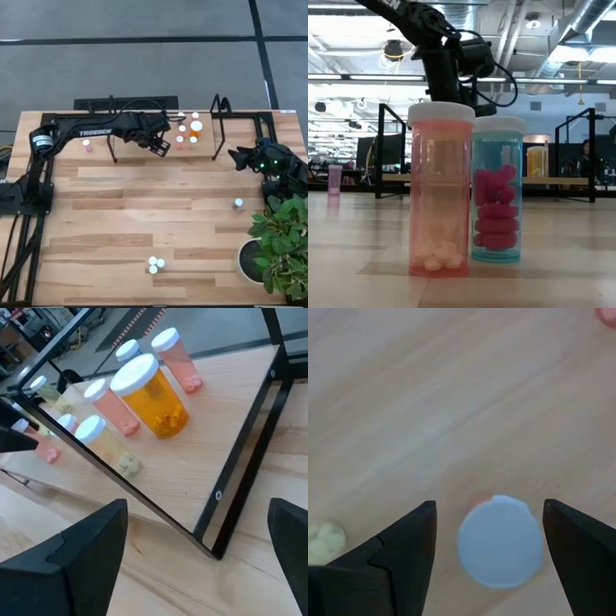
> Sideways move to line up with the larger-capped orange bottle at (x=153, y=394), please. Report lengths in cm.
The horizontal offset in the image from the tool tip to the larger-capped orange bottle at (x=153, y=394) is 2.2 cm left.
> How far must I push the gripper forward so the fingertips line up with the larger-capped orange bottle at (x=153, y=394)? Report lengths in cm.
Along the tool axis, the larger-capped orange bottle at (x=153, y=394) sits beyond the tool tip by 12.0 cm.
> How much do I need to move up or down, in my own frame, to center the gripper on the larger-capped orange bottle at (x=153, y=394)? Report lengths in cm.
The gripper's vertical error to the larger-capped orange bottle at (x=153, y=394), expressed in its own frame, is 2.9 cm up.
